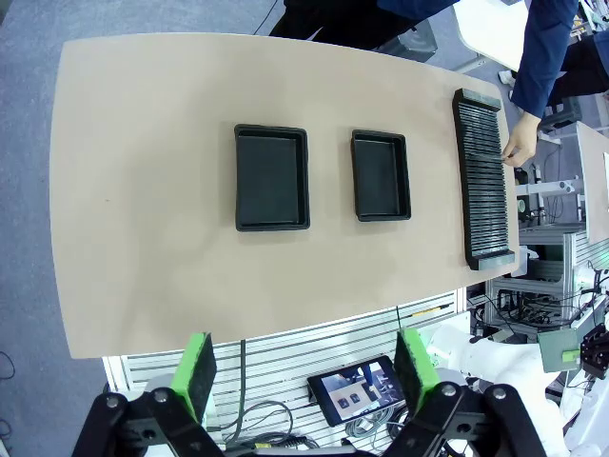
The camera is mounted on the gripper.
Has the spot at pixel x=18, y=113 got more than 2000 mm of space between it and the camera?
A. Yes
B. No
B
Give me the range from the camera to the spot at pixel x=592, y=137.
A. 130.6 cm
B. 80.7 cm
A
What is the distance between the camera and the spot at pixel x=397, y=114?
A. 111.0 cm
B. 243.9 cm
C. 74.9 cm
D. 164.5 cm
C
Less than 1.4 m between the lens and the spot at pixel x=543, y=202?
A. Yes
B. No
B
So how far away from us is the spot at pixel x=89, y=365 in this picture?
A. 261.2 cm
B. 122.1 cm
B
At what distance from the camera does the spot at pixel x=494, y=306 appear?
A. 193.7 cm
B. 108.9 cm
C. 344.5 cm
A
